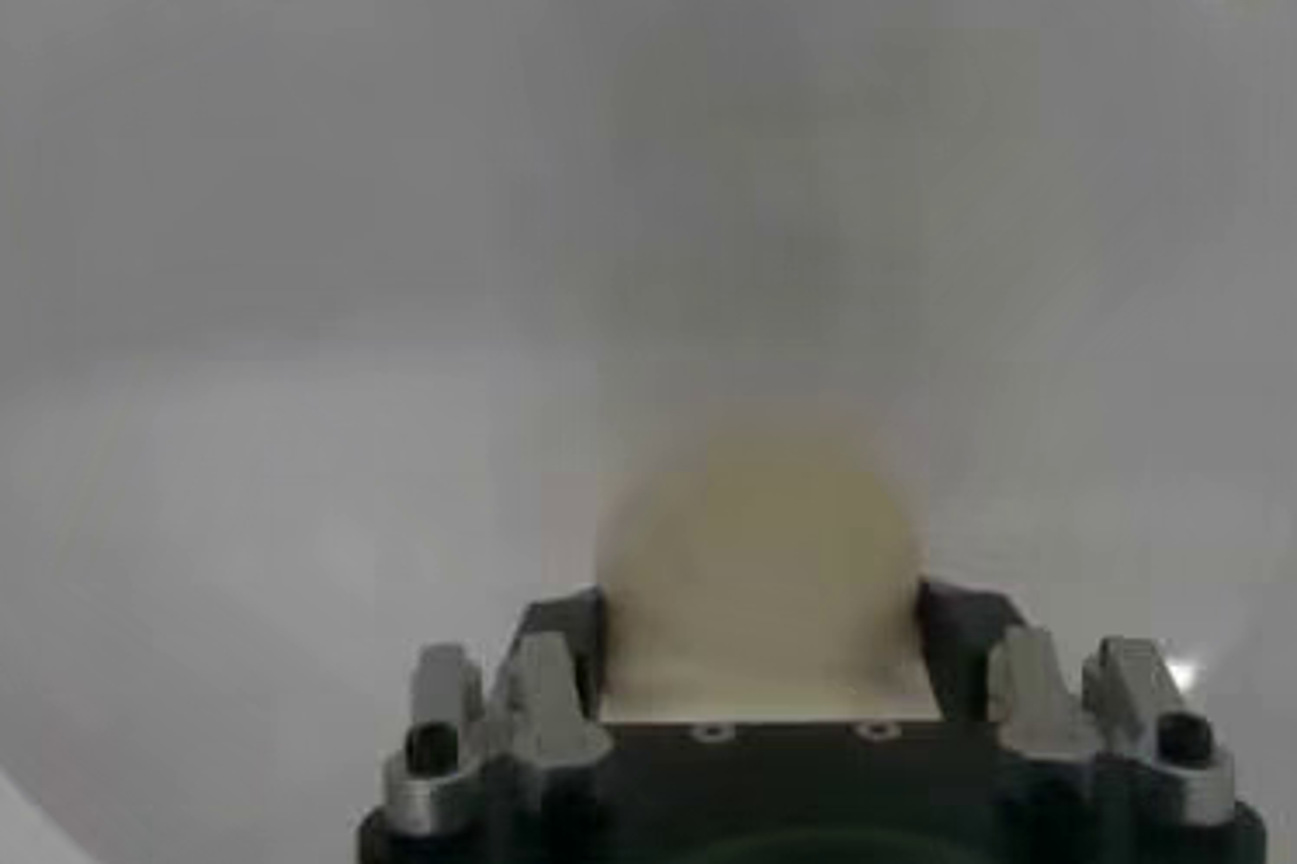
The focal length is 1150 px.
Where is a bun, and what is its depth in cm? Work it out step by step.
Pixel: (761, 563)
Edge pixels: (598, 574), (920, 574)
Size in the image = 920 − 598 = 322 px
True size ≈ 6.4 cm
Distance = focal length × true size ÷ size in the image = 1150 × 6.4 ÷ 322 = 22.9 cm
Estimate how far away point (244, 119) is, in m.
0.226
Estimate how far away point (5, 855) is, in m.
0.231
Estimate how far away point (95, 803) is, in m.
0.221
